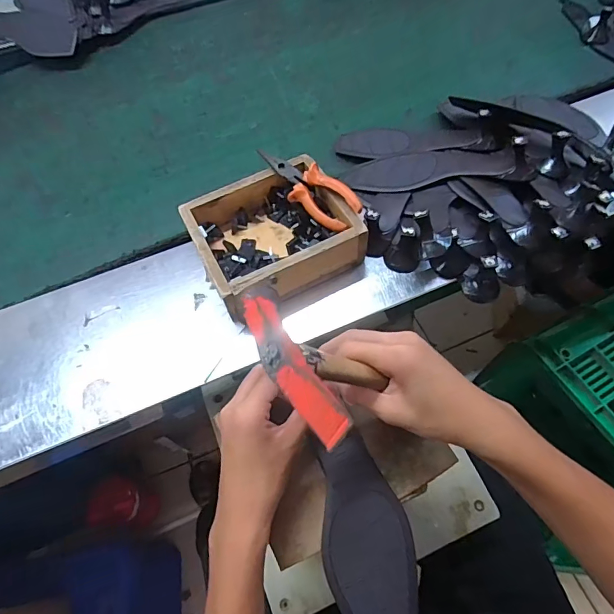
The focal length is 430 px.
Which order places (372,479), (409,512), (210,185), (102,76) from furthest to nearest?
(102,76), (210,185), (409,512), (372,479)

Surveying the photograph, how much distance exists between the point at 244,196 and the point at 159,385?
0.825 ft

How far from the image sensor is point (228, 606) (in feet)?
1.034

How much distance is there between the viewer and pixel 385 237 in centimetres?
53.9

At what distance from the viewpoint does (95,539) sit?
0.953 m

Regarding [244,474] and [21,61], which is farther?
[21,61]

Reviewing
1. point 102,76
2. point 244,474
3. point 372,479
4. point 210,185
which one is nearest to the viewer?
point 244,474

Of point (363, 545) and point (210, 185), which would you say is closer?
point (363, 545)

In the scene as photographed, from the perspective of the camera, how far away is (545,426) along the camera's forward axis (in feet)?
2.838

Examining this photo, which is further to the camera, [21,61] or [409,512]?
[21,61]

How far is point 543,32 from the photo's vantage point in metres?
0.769

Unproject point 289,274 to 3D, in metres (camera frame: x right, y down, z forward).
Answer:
(-0.019, -0.036, 0.470)

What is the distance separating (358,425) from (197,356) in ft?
0.659

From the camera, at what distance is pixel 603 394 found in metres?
0.666

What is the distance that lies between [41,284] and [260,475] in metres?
0.438

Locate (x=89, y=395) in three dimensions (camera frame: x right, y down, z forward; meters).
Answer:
(-0.238, 0.097, 0.469)

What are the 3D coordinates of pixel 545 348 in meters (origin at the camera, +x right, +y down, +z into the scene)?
(0.385, 0.068, 0.692)

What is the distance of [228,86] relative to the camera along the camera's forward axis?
71.3 cm

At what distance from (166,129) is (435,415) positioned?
0.629 m

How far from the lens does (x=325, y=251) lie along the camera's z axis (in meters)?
0.479

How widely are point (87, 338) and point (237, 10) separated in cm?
69.0

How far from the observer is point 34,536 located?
35.53 inches

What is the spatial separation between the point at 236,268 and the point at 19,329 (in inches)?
10.45
